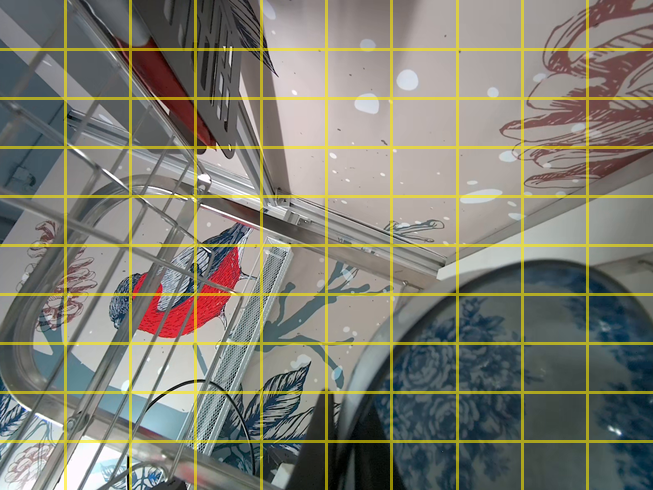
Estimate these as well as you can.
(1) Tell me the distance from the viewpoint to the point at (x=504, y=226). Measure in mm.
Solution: 418 millimetres
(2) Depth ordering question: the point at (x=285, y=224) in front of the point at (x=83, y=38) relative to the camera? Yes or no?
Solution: no
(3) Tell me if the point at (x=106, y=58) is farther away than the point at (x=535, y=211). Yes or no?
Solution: no
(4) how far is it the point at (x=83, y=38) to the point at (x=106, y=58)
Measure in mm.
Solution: 9 millimetres
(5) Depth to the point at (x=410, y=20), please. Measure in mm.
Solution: 231 millimetres
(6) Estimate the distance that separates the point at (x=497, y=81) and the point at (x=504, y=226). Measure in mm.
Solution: 243 millimetres
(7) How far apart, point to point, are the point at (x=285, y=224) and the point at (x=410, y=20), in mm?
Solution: 194 millimetres
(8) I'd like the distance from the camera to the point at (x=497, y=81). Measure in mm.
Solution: 241 millimetres
